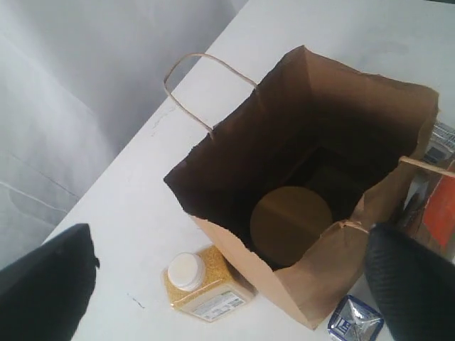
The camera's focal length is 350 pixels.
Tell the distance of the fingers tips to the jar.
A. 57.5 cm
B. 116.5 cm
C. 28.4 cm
C
